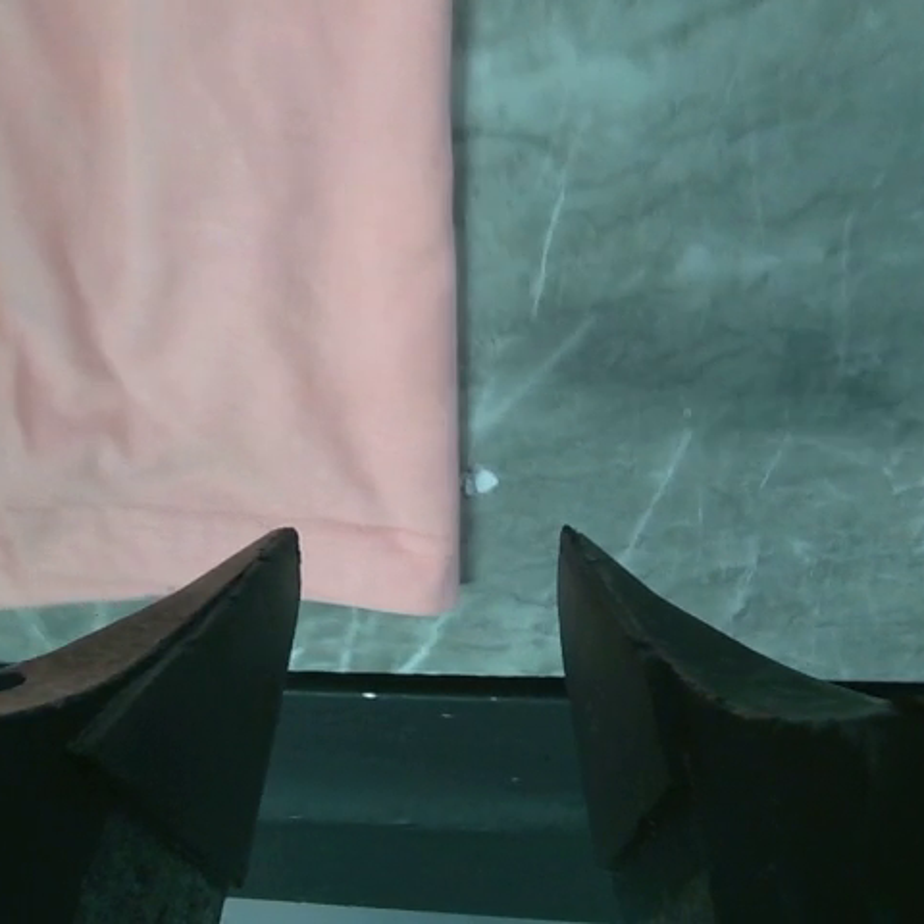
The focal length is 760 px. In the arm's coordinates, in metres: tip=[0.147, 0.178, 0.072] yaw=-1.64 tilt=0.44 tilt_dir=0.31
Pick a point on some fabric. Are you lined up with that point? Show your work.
Fabric: at (139, 239)
Spot straight below the gripper: (476, 418)
Offset right in the picture ≈ -0.088 m
Offset up in the picture ≈ 0.046 m
Picture right, in the arm's axes = (cos(yaw), sin(yaw)) = (cos(-1.64), sin(-1.64)) = (-0.069, -0.998)
Picture up, in the arm's axes = (-sin(yaw), cos(yaw)) = (0.998, -0.069)
Move = offset right × picture right + offset up × picture up = -0.088 × (-0.069, -0.998) + 0.046 × (0.998, -0.069) = (0.052, 0.085) m
Goal = tip + move = (0.147, 0.178) + (0.052, 0.085) = (0.199, 0.263) m
Distance to move = √(0.052² + 0.085²) = 0.100 m
Lined up (within 0.02 m)? 0.100 ≥ 0.02, so no
